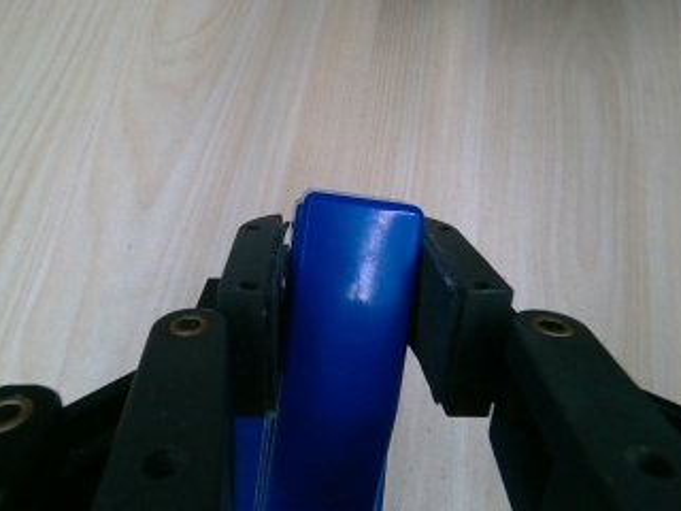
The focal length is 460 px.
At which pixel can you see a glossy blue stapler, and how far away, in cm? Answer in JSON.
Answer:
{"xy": [345, 343], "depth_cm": 8.7}

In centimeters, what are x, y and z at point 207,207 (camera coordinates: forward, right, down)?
(18.3, -5.4, -1.9)

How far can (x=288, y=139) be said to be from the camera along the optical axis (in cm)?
19.7

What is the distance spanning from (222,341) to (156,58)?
0.188 metres

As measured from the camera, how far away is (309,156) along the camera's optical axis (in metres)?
0.195

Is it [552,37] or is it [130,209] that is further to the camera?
[552,37]

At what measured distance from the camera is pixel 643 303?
0.600 feet

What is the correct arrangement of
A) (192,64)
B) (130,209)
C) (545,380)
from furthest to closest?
(192,64) > (130,209) > (545,380)

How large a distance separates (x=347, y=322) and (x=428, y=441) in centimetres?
9.1

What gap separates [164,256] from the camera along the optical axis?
17.5 centimetres

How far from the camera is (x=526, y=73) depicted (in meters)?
0.220

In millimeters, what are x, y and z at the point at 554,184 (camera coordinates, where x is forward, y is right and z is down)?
(199, 89, -30)

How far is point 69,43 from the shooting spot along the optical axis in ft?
0.686

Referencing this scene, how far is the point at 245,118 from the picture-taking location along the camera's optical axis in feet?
0.656

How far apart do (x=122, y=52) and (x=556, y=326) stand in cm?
21.9

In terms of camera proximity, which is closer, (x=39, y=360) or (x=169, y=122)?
(x=39, y=360)

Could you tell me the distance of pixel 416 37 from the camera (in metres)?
0.223

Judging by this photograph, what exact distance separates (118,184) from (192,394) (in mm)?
154
